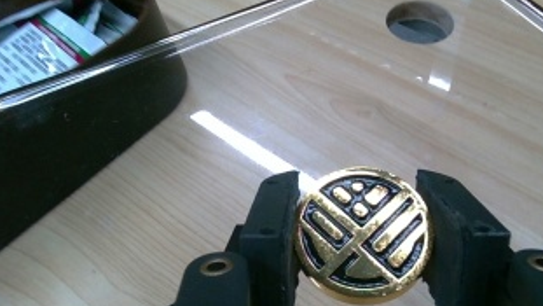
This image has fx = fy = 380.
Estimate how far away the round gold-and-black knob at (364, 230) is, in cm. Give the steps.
Actual size: about 3.1 cm
Opposite edges: (358, 296), (370, 171)
Size in the image = sqrt((370 - 358)^2 + (296 - 171)^2) = 126 px
Depth = focal length * actual size / size in the image = 380 * 3.1 / 126 = 9.3 cm
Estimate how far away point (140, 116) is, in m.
0.226
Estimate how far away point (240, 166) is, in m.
0.224
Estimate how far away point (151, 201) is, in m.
0.214
